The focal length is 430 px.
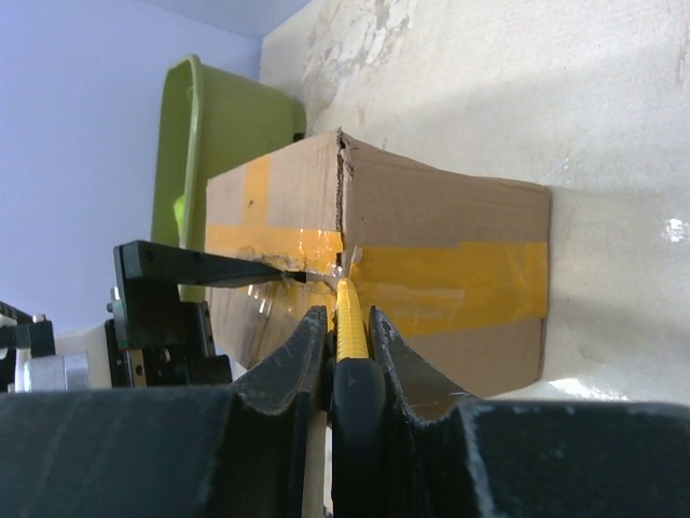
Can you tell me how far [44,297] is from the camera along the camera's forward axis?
2.363 ft

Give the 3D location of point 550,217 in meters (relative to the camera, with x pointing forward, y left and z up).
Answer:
(0.307, -0.143, 0.035)

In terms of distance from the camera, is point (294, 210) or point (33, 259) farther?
point (33, 259)

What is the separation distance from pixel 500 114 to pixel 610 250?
0.144m

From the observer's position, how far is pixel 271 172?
0.280 m

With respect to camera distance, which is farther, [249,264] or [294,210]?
[249,264]

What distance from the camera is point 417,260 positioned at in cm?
23.3

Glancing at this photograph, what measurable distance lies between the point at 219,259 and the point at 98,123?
0.608m

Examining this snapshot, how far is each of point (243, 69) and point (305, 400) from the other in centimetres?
88.5

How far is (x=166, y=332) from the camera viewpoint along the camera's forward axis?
264 millimetres

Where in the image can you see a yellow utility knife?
(346, 324)

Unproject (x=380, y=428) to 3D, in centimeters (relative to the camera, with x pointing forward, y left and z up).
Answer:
(7.6, -0.5, -2.9)

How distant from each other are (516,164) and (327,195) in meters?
0.187

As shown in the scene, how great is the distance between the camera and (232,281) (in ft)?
0.957

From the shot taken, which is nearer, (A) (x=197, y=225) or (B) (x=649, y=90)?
(B) (x=649, y=90)

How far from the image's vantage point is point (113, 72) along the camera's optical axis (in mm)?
718

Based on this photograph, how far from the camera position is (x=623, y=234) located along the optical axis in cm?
26.5

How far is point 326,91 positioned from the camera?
591 millimetres
